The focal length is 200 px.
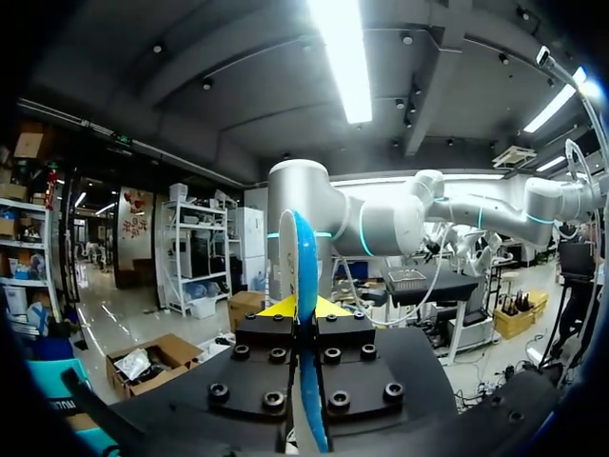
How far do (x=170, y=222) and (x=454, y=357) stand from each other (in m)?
3.903

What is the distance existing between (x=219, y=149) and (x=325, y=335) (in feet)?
14.366

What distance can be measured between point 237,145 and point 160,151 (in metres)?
2.005

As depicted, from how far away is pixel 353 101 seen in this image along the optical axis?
170.4 centimetres

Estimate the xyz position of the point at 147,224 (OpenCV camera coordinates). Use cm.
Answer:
(-254.8, 1.5, 247.8)

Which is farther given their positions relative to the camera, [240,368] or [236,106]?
[236,106]

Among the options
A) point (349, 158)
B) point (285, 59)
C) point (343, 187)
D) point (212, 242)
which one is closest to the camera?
point (285, 59)

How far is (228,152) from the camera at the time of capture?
4010 mm

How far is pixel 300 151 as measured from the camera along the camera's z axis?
4652mm

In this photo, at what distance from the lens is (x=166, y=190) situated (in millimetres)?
2869

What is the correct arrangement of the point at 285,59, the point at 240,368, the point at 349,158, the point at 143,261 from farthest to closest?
the point at 349,158 > the point at 143,261 > the point at 285,59 > the point at 240,368

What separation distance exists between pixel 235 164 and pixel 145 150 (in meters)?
2.138

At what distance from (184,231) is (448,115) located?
511.8 cm

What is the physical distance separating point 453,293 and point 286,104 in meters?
3.327

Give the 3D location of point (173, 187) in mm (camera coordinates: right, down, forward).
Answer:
(-2081, -568, 2627)

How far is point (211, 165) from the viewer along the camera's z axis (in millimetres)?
3589

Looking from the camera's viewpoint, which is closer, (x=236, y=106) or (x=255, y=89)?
(x=255, y=89)

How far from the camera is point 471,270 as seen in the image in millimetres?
1418

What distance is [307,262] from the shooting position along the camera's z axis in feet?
0.323

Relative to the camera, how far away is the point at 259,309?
1.623 m

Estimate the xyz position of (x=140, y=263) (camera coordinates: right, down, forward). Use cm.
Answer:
(-261.4, 63.0, 232.2)

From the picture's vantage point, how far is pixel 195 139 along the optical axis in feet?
10.020

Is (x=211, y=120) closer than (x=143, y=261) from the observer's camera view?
No
